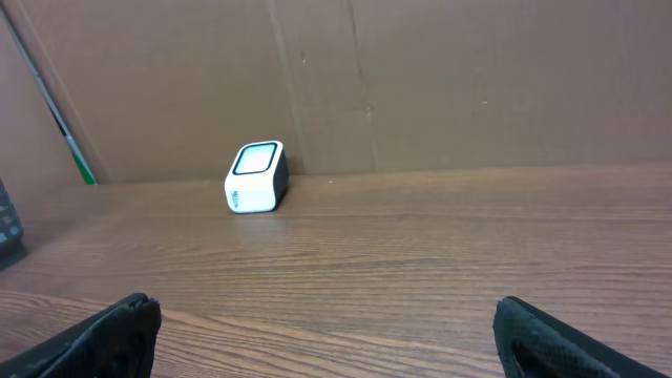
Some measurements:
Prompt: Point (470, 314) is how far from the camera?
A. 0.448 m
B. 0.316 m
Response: B

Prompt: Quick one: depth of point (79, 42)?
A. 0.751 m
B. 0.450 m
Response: A

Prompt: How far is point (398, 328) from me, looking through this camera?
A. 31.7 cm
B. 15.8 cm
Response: A

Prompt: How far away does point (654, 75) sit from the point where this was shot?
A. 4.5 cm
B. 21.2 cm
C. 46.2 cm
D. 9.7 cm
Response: C

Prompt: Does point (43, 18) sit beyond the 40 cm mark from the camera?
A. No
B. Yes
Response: B

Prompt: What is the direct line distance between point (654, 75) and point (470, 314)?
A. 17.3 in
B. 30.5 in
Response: A

